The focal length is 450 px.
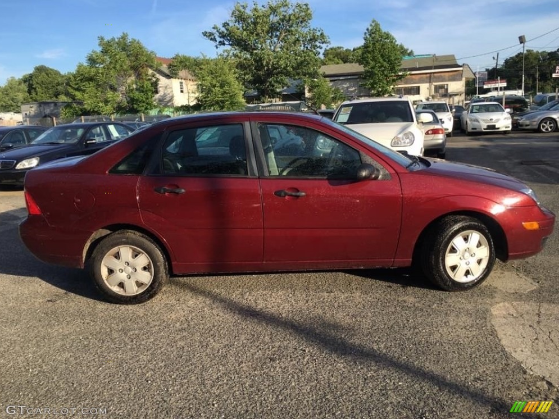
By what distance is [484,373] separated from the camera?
2842 millimetres

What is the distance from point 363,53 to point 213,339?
124 feet

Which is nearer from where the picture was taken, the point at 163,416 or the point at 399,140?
the point at 163,416

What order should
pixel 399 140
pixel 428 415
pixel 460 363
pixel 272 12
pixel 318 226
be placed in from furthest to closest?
1. pixel 272 12
2. pixel 399 140
3. pixel 318 226
4. pixel 460 363
5. pixel 428 415

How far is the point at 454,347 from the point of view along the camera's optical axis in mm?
3139

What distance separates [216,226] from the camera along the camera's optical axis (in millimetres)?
3922

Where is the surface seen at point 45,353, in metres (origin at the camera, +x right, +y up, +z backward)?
(-1.71, -1.05, -3.29)

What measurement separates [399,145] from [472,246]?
194 inches

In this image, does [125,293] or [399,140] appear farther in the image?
[399,140]

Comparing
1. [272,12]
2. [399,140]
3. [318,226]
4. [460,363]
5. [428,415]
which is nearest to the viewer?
[428,415]

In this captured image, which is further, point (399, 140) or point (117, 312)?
point (399, 140)

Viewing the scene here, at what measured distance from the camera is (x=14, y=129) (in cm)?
1318

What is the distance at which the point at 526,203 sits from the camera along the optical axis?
3.97 metres

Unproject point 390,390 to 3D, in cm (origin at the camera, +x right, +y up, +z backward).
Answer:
(67, -109, -272)

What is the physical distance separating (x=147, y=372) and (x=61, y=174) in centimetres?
206

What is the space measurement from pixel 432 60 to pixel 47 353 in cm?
5716

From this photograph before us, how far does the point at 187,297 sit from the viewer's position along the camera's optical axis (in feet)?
13.6

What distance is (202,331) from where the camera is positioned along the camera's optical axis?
11.5ft

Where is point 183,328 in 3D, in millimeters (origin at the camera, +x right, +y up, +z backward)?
(-760, -944, -3571)

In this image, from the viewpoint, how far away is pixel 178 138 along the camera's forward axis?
13.4 feet

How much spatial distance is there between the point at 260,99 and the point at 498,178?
39594 millimetres

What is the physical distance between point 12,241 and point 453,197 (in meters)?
5.75

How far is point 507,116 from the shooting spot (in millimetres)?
19783
